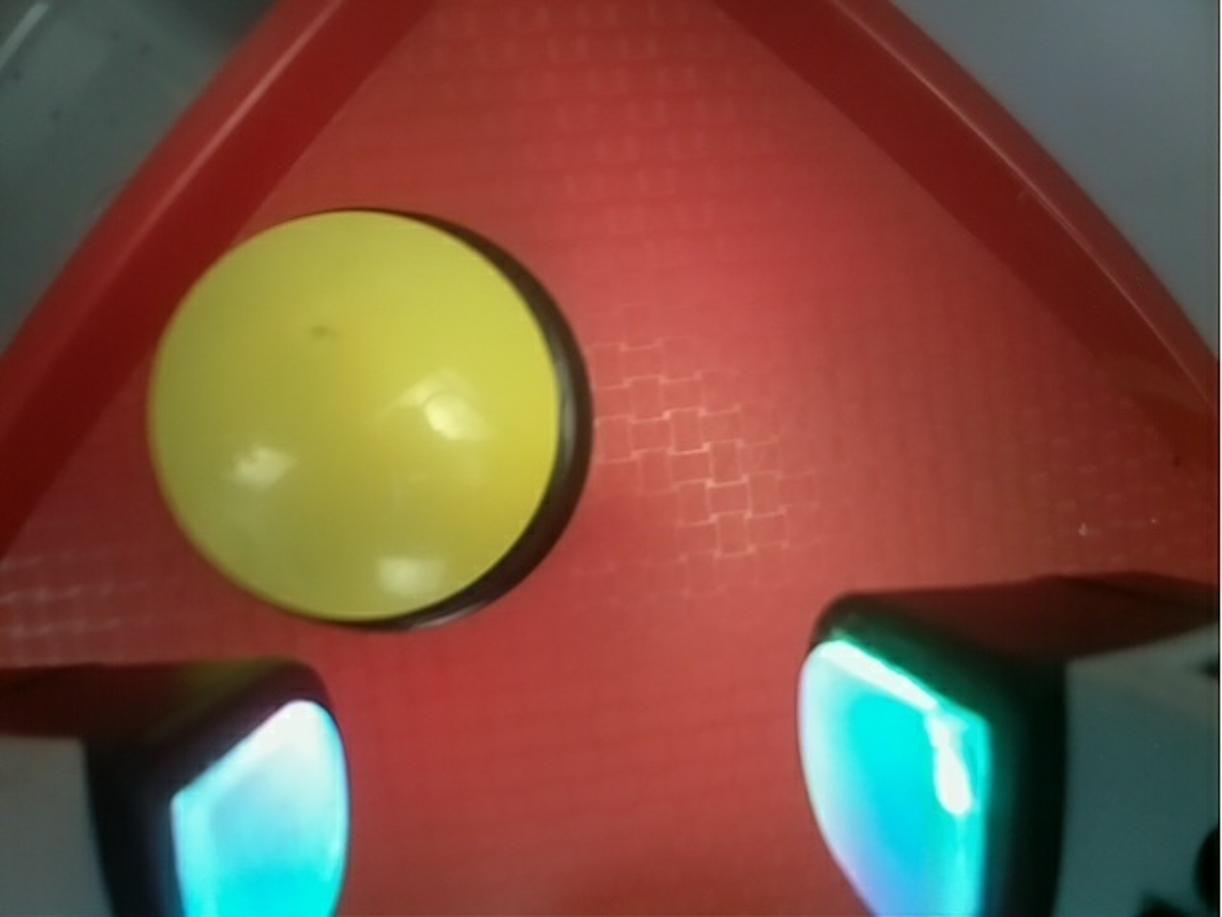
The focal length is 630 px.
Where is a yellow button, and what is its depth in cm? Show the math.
Position in the image: (356, 413)
Opposite edges: (209, 270), (498, 559)
Size in the image = √((498 - 209)² + (559 - 270)²) = 409 px
True size ≈ 6.9 cm
Depth = focal length × true size / size in the image = 630 × 6.9 / 409 = 10.6 cm
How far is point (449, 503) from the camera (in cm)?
10.5
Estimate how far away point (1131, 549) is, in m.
0.159
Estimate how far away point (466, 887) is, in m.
0.141
